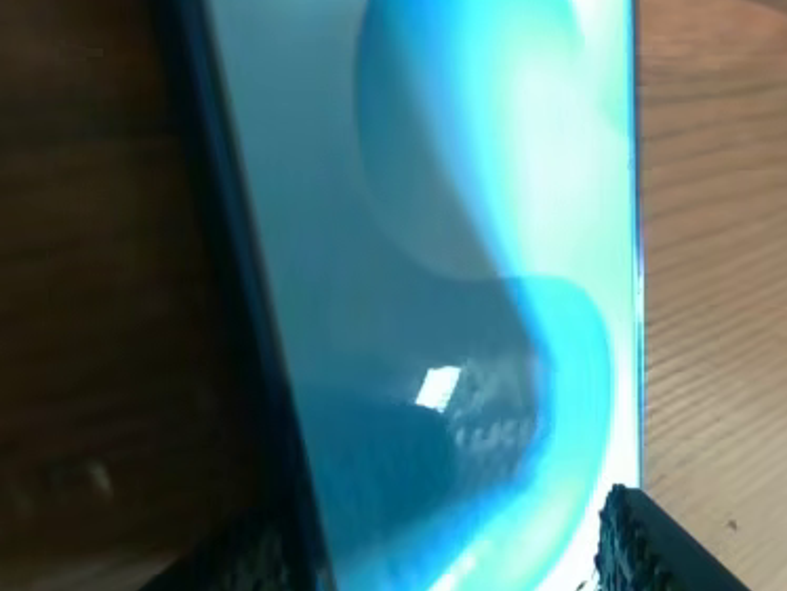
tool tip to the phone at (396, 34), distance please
Around 0.064 m.
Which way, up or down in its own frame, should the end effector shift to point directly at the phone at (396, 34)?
Up.
